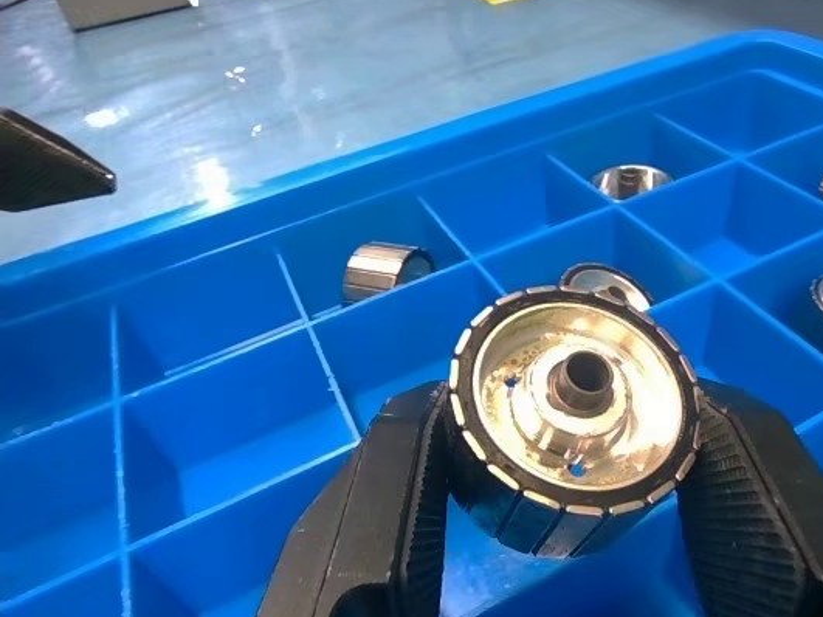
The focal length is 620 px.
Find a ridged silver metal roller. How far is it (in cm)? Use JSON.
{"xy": [577, 399], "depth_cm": 7.9}
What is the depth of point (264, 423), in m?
0.188
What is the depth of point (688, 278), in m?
0.187
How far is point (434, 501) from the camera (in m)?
0.076
